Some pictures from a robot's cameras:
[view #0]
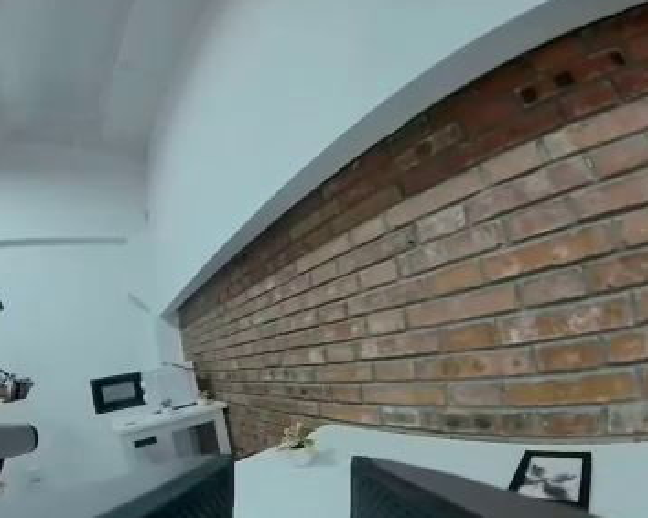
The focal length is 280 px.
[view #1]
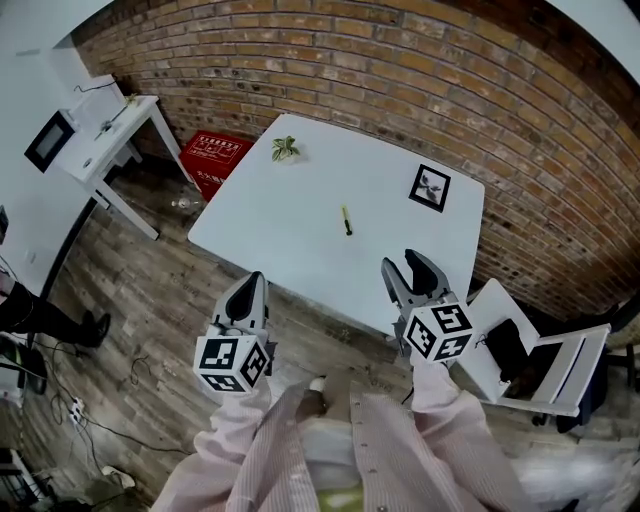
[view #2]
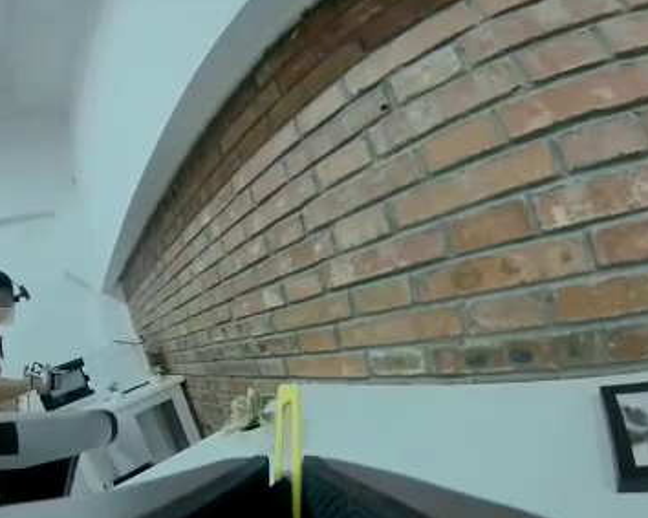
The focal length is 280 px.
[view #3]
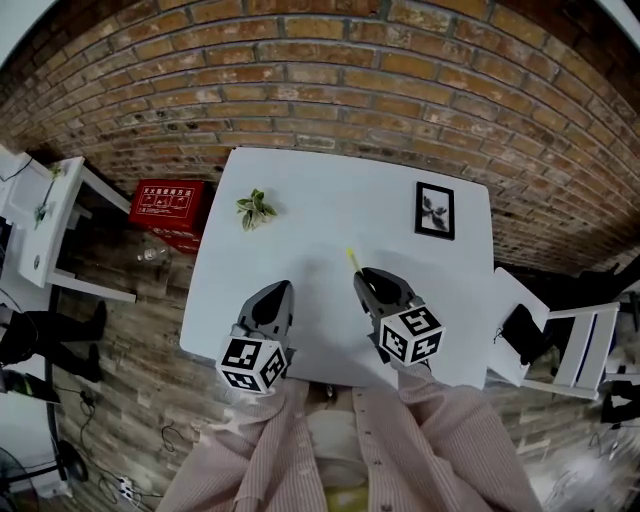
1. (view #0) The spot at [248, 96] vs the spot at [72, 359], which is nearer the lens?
The spot at [248, 96]
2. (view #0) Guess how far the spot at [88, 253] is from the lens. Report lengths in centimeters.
179 centimetres
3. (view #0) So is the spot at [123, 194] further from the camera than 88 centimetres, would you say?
Yes
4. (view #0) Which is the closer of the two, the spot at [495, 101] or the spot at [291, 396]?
The spot at [495, 101]
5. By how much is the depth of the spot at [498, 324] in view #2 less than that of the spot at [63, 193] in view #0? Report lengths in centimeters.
145 centimetres
